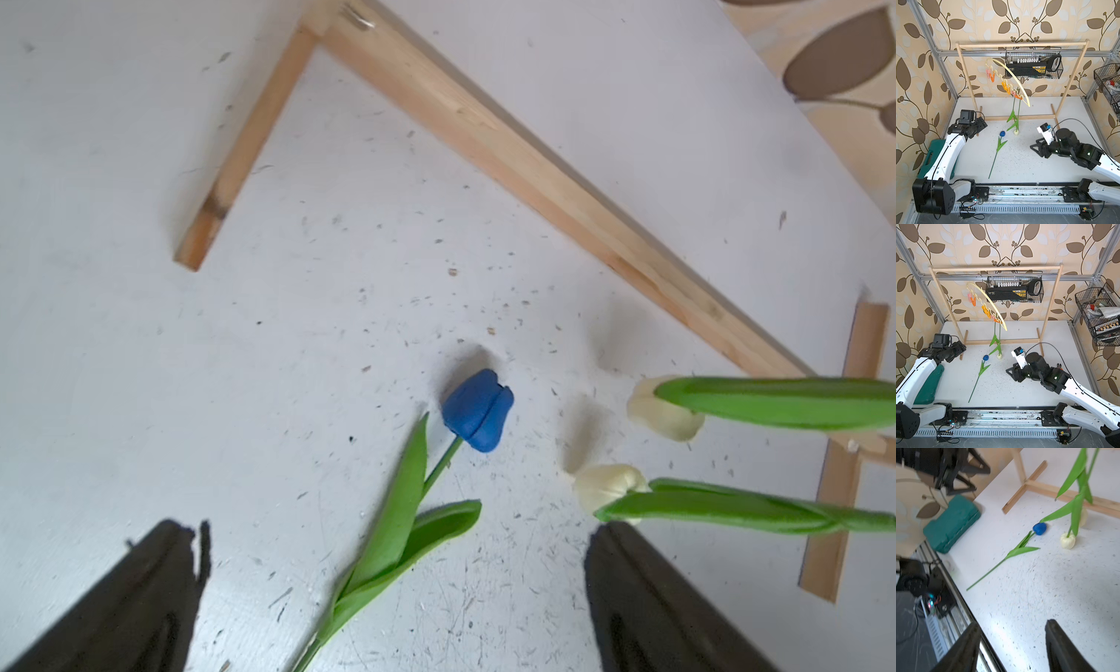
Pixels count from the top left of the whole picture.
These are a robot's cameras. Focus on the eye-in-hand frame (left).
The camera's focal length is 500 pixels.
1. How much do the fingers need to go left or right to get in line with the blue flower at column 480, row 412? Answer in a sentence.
Relative to the jaws, the side-to-side position of the blue flower at column 480, row 412 is 4.7 centimetres right.
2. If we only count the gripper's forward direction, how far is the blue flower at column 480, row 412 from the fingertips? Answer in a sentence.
The axial distance from the jaws to the blue flower at column 480, row 412 is 15.1 centimetres.
